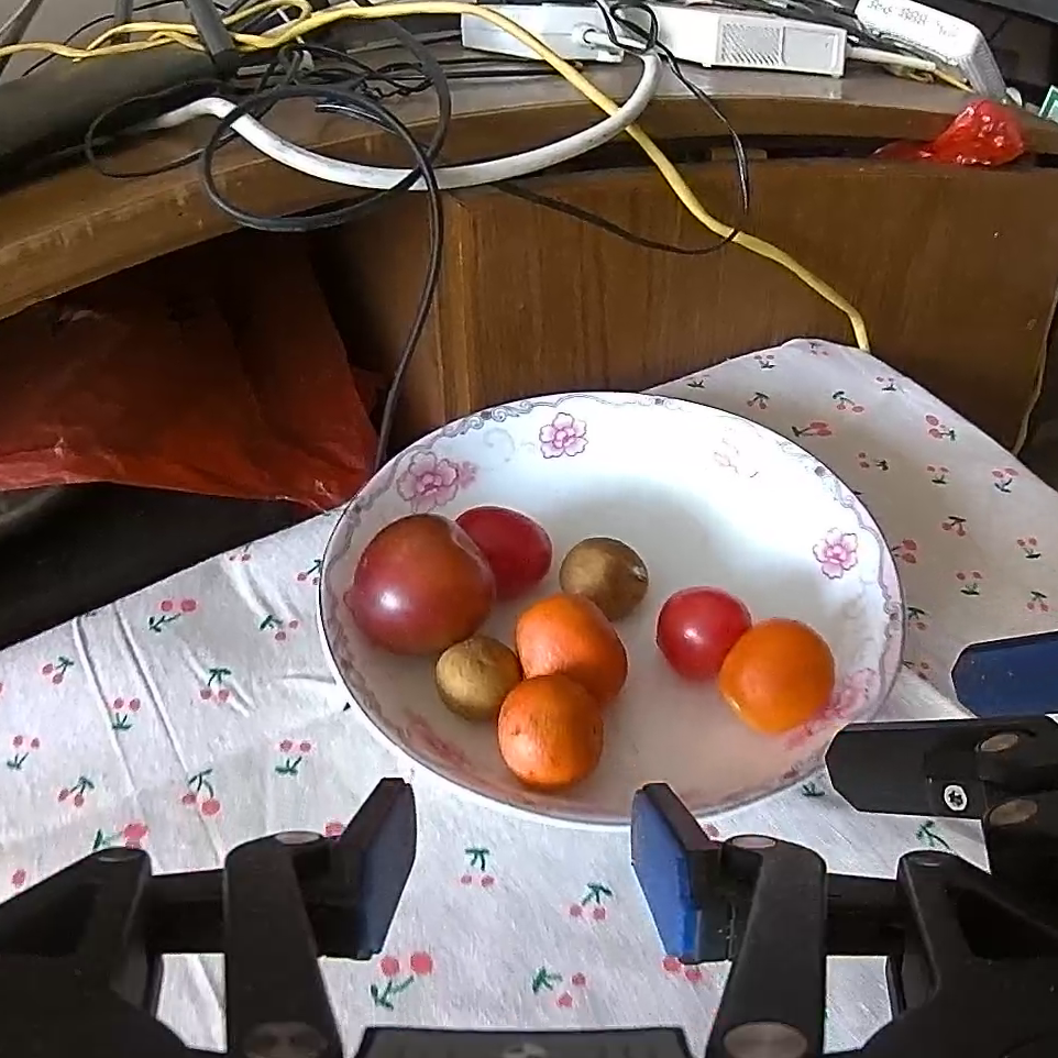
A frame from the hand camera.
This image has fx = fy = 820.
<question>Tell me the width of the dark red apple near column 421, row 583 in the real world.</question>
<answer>roughly 4.1 cm</answer>
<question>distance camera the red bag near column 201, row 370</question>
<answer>roughly 36.1 cm</answer>
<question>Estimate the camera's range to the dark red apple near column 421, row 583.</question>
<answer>roughly 23.0 cm</answer>
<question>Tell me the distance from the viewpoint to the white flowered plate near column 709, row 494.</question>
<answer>roughly 29.8 cm</answer>
